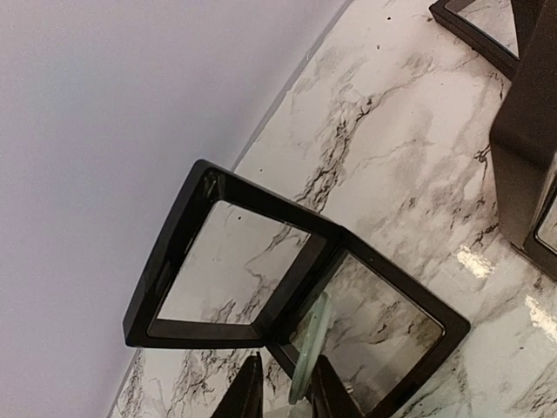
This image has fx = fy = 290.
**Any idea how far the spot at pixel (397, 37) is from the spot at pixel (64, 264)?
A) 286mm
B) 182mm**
A

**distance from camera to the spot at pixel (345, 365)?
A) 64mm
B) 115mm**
B

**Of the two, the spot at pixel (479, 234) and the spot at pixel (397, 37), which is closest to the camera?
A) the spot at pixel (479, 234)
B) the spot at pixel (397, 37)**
A

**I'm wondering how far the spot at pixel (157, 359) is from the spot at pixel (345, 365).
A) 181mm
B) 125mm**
A

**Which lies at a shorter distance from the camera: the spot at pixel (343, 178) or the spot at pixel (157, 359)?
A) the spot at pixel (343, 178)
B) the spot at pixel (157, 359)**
A

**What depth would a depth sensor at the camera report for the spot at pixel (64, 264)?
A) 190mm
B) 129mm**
A

